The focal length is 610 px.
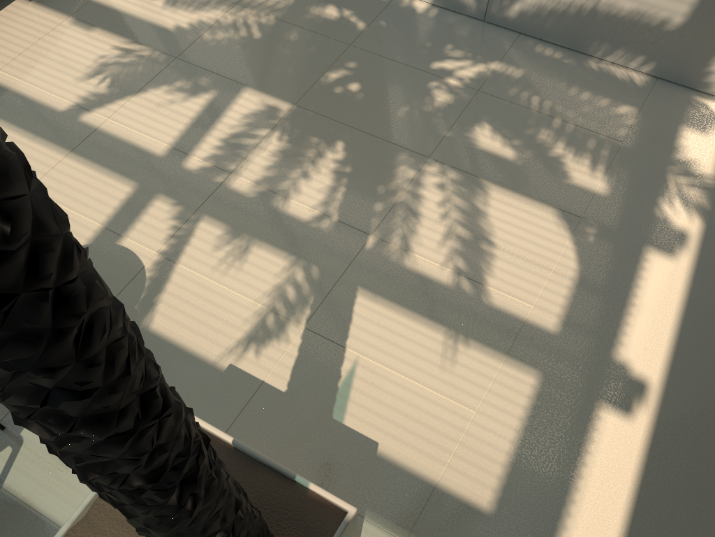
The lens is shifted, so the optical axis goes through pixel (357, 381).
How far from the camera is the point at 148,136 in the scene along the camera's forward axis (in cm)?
445

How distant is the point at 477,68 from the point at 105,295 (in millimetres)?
4658

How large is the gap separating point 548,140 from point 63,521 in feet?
13.1

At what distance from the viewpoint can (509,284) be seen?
3.79m

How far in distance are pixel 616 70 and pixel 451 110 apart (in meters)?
1.38

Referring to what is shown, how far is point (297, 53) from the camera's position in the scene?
488cm

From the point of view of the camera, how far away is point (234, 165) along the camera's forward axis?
14.1 ft

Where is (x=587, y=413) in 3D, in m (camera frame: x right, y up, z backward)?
(1.27, -0.17, -3.37)

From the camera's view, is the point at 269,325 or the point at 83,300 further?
the point at 269,325

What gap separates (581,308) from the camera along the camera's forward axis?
12.1ft

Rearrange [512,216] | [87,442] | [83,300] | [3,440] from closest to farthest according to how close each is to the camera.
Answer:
1. [83,300]
2. [87,442]
3. [3,440]
4. [512,216]

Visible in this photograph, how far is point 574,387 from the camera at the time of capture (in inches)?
136

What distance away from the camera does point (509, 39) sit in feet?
16.1

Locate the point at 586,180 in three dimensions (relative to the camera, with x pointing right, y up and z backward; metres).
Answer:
(1.57, 1.39, -4.19)

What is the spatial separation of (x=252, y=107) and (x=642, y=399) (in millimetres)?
3428

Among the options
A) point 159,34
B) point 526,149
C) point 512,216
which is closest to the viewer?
point 512,216

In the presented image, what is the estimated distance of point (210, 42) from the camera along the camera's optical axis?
4955mm

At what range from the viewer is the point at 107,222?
13.3 feet

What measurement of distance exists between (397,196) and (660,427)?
220 centimetres

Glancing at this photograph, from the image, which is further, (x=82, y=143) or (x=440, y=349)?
(x=82, y=143)

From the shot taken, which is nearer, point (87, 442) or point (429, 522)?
point (87, 442)

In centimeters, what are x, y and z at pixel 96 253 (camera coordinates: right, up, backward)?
(-169, 83, -394)

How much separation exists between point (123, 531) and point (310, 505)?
768 millimetres
